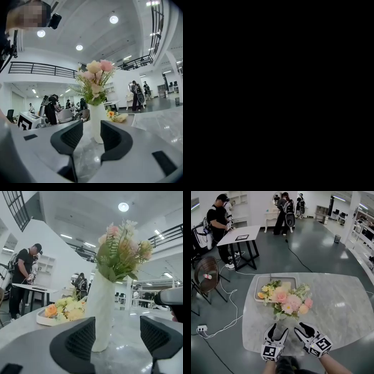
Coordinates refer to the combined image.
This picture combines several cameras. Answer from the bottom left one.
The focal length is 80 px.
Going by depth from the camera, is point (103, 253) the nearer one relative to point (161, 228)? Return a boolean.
True
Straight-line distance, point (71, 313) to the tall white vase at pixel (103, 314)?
15.7cm
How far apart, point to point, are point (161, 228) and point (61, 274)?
520.7cm
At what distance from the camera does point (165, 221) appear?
179.5cm
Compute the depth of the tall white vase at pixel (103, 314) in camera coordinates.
15.8cm
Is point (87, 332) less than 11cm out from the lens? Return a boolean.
True
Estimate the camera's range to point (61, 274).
335.6cm
